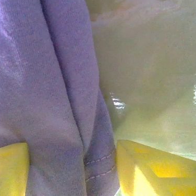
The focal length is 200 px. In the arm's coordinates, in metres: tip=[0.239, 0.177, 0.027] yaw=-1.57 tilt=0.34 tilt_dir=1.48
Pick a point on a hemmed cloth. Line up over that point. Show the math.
Hemmed cloth: at (5, 50)
Spot straight below the gripper: (72, 150)
Error right in the picture: about -0.027 m
Error up in the picture: about 0.046 m
Picture right, in the arm's axes = (cos(yaw), sin(yaw)) = (cos(-1.57), sin(-1.57)) = (0.001, -1.000)
Picture up, in the arm's axes = (-sin(yaw), cos(yaw)) = (1.000, 0.001)
Move = error right * picture right + error up * picture up = -0.027 * (0.001, -1.000) + 0.046 * (1.000, 0.001) = (0.046, 0.027) m
Goal = tip + move = (0.239, 0.177) + (0.046, 0.027) = (0.285, 0.204) m
Length of the move = sqrt(0.046^2 + 0.027^2) = 0.053 m
Lined up before moving (within 0.02 m)? 0.053 >= 0.02, so no
